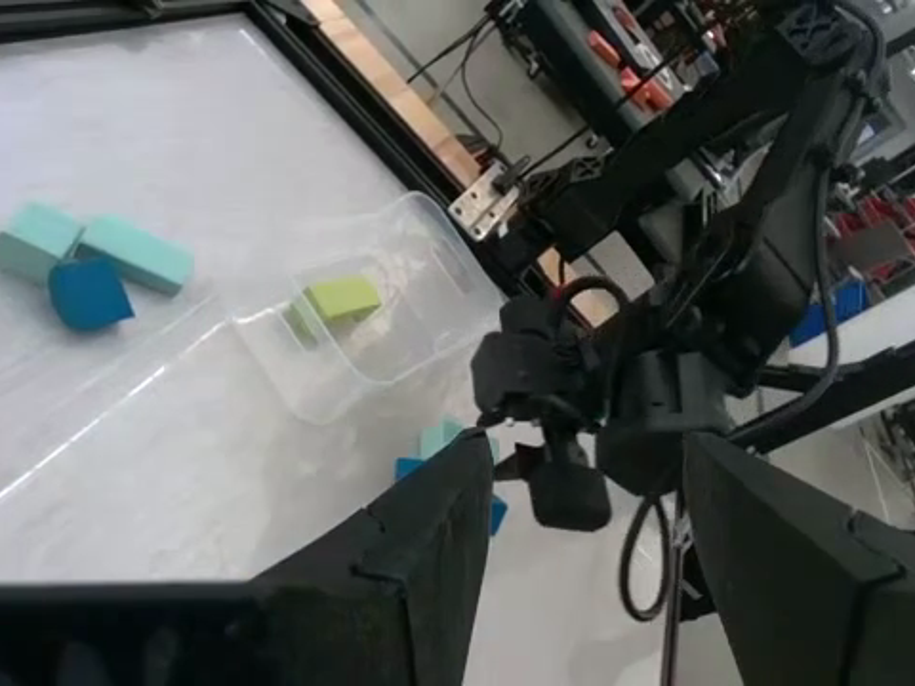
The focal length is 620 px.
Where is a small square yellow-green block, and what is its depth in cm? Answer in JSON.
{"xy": [345, 296], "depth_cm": 48.0}
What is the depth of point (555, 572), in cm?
53.9
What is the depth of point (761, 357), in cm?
37.0
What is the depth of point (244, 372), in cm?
41.9
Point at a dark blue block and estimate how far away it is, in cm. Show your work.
Position in the image: (86, 292)
Endpoints: (77, 262), (99, 329)
Apparent span = sqrt((99 - 77)^2 + (329 - 262)^2) = 71 px
True span ≈ 3.9 cm
Distance from the camera = focal length * true span / apparent span = 620 * 3.9 / 71 = 34.1 cm
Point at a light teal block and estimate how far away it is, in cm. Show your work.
Position in the image: (37, 241)
Endpoints: (19, 274), (53, 208)
Apparent span = sqrt((53 - 19)^2 + (274 - 208)^2) = 74 px
True span ≈ 4.1 cm
Distance from the camera = focal length * true span / apparent span = 620 * 4.1 / 74 = 34.4 cm
